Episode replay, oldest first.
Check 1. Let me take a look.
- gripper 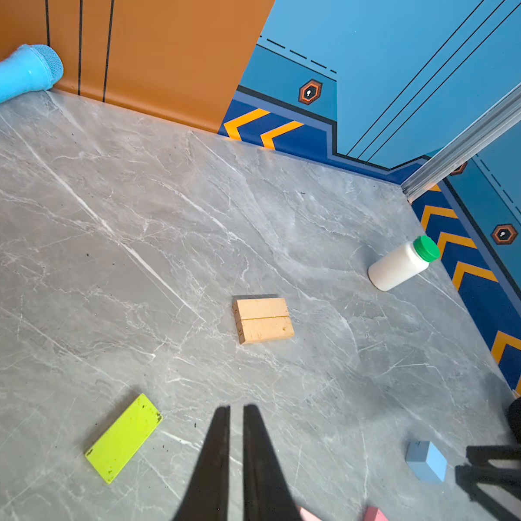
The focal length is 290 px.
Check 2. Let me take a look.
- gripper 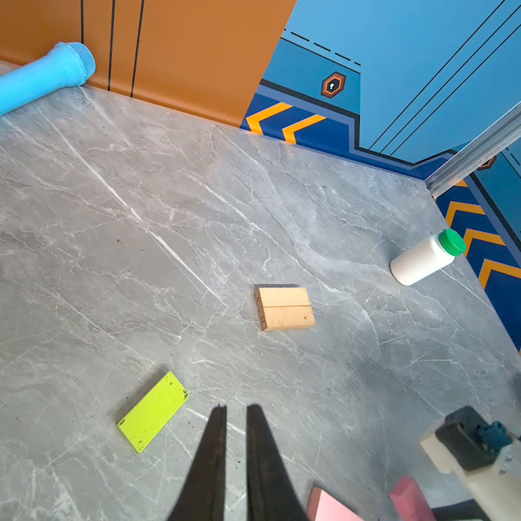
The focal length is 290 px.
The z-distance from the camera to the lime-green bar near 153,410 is 26.4cm.
